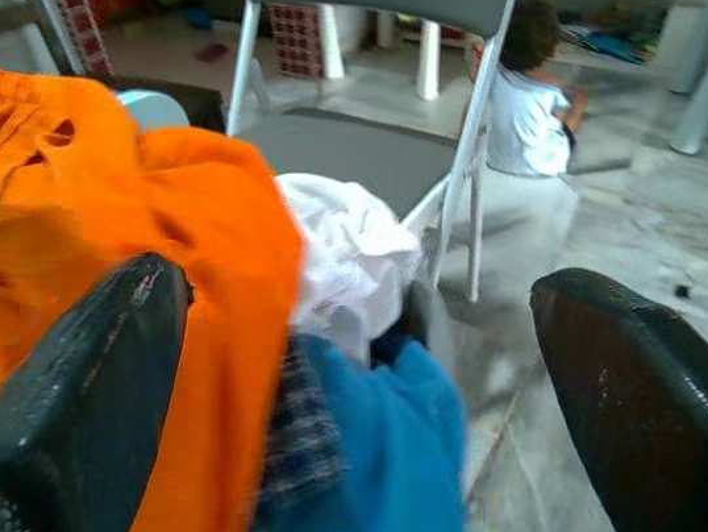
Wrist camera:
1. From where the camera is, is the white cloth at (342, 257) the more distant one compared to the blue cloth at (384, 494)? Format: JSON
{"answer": true}
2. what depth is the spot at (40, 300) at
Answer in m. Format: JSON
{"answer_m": 0.149}
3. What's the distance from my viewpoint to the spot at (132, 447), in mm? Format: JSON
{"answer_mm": 75}
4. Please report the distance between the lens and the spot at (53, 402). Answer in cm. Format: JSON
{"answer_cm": 6.0}
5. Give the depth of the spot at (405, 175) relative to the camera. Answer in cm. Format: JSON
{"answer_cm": 79.9}
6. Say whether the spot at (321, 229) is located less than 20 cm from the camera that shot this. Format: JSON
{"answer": false}
